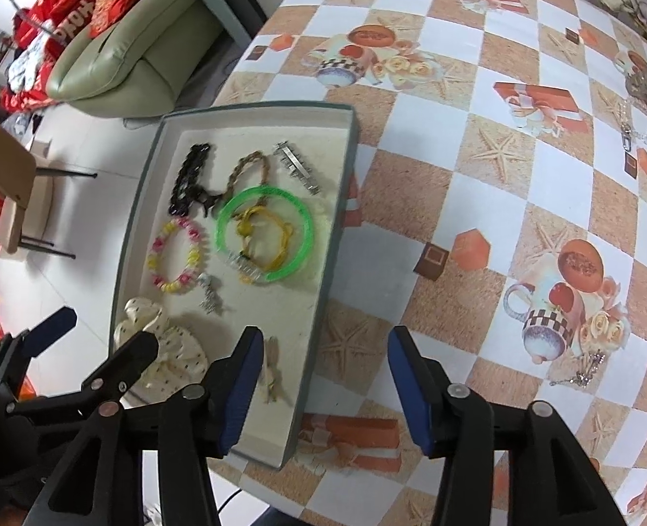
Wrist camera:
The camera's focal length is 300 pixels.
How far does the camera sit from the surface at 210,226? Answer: It's roughly 263 mm from the lens.
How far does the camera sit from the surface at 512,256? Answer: It's roughly 198 mm from the lens.
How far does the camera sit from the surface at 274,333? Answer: It's roughly 237 mm from the lens.
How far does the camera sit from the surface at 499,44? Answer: It's roughly 212 mm from the lens.
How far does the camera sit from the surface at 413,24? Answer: It's roughly 239 mm from the lens.
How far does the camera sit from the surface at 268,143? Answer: It's roughly 261 mm from the lens.
